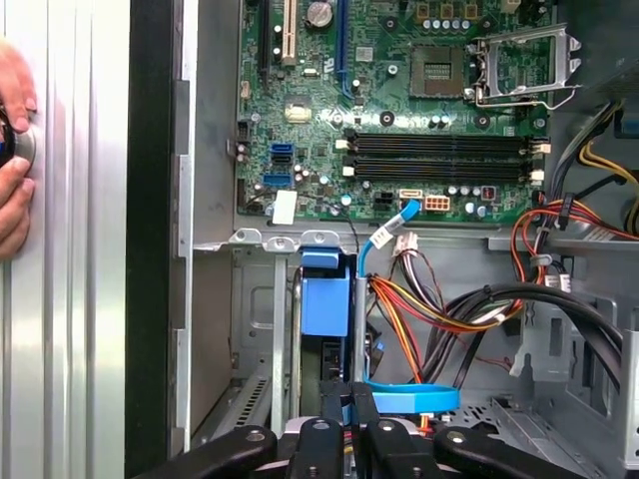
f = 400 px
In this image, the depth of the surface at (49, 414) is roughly 35.6 cm.
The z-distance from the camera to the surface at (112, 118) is 34.4 cm.
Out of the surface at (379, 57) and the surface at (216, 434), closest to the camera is the surface at (216, 434).
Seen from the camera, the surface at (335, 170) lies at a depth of 31.7 cm.
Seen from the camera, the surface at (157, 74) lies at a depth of 16.4 cm.
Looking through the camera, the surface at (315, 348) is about 18.5 cm away.
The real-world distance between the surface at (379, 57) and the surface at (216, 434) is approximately 29.4 cm.
